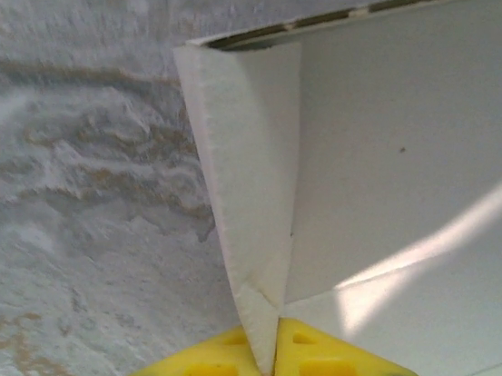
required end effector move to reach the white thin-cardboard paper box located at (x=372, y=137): Right: 4 centimeters; up: 3 centimeters; forward: 8 centimeters
